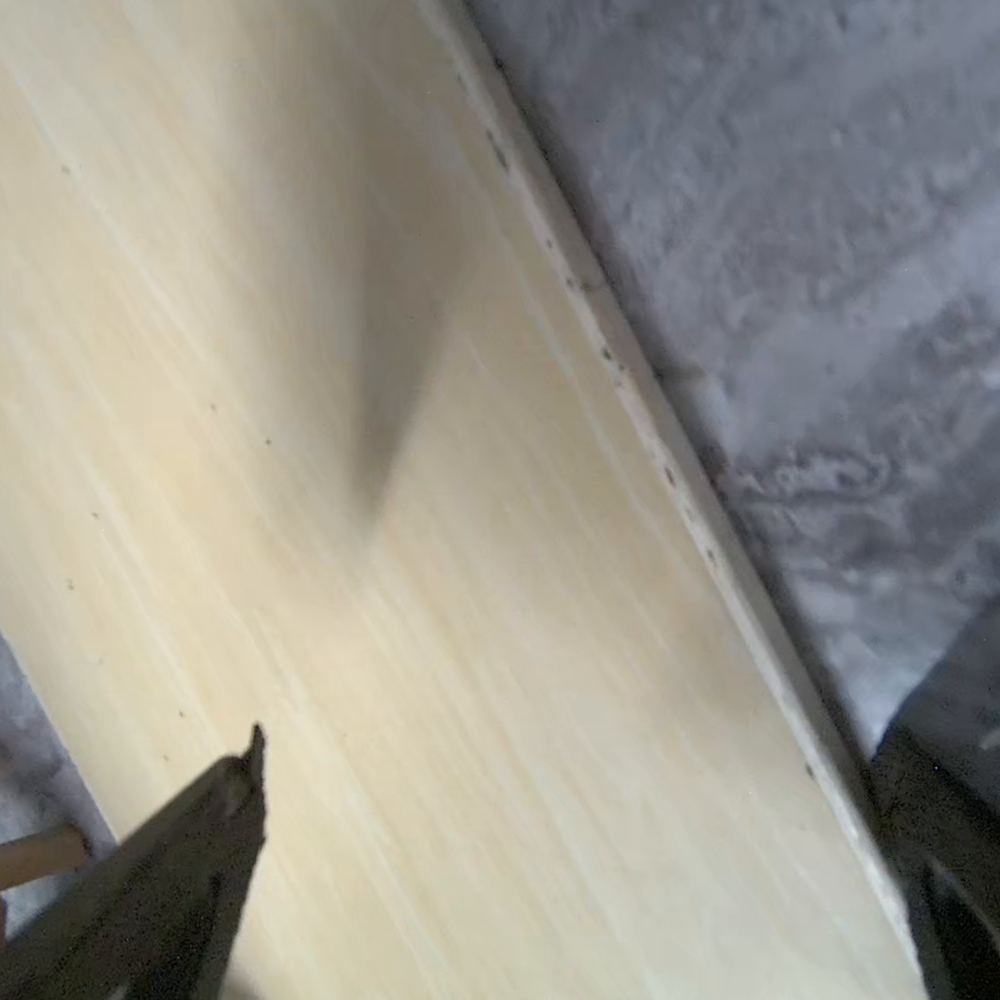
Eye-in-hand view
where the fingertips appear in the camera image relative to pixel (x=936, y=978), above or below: Above
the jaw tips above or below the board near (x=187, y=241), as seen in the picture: Below
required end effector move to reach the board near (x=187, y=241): Left: 7.9 centimetres / up: 6.3 centimetres / forward: 6.6 centimetres
